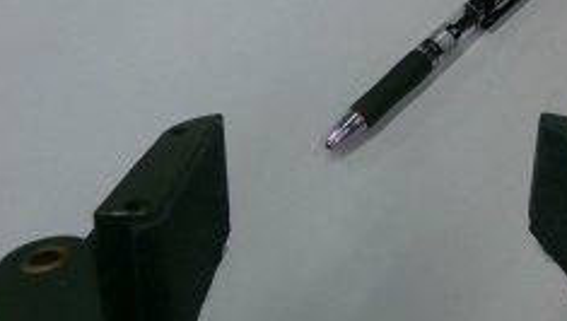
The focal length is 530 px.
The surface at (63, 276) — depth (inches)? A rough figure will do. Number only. 3
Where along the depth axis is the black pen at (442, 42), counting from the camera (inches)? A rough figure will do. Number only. 8
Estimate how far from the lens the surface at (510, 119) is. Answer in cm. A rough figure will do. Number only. 20
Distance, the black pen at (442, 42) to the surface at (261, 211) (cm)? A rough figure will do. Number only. 10
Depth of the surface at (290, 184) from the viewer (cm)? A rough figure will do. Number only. 19
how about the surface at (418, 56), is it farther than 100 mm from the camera yes
